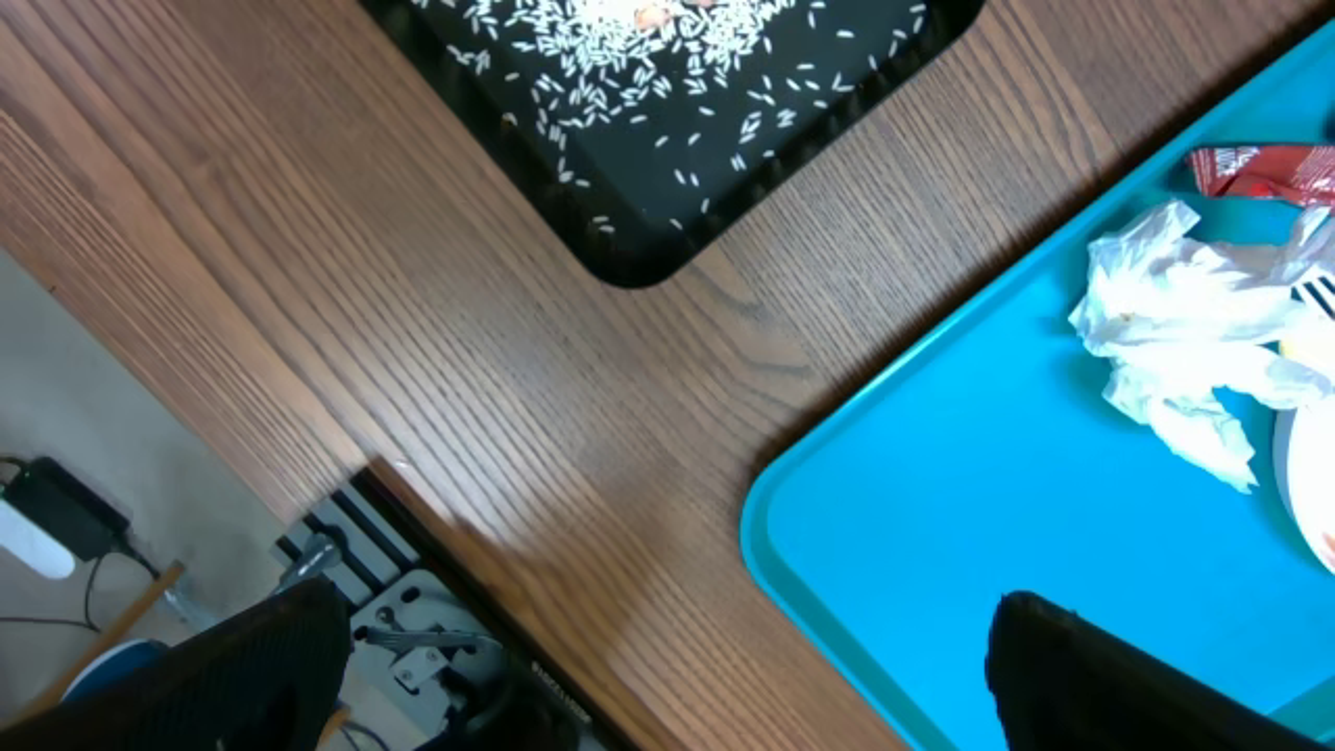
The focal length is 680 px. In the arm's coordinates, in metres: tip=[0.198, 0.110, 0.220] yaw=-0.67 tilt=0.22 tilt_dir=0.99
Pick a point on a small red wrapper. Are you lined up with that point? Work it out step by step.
Small red wrapper: at (1285, 174)
Spot straight below the gripper: (677, 333)
Gap right in the image ≈ 0.250 m
Gap up in the image ≈ 0.074 m
Image right, in the arm's axes = (cos(yaw), sin(yaw)) = (cos(-0.67), sin(-0.67)) = (0.784, -0.621)
Image up, in the arm's axes = (-sin(yaw), cos(yaw)) = (0.621, 0.784)
Move = gap right × image right + gap up × image up = 0.250 × (0.784, -0.621) + 0.074 × (0.621, 0.784) = (0.242, -0.097) m
Target = tip + move = (0.198, 0.110) + (0.242, -0.097) = (0.440, 0.013) m
Distance to move = √(0.242² + (-0.097)²) = 0.261 m
Lined up (within 0.02 m)? 0.261 ≥ 0.02, so no
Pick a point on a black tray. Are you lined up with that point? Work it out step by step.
Black tray: at (628, 211)
Spot straight below the gripper: (677, 333)
Gap right in the image ≈ -0.023 m
Gap up in the image ≈ 0.055 m
Image right, in the arm's axes = (cos(yaw), sin(yaw)) = (cos(-0.67), sin(-0.67)) = (0.784, -0.621)
Image up, in the arm's axes = (-sin(yaw), cos(yaw)) = (0.621, 0.784)
Move = gap right × image right + gap up × image up = -0.023 × (0.784, -0.621) + 0.055 × (0.621, 0.784) = (0.016, 0.057) m
Target = tip + move = (0.198, 0.110) + (0.016, 0.057) = (0.214, 0.167) m
Distance to move = √(0.016² + 0.057²) = 0.059 m
Lined up (within 0.02 m)? 0.059 ≥ 0.02, so no
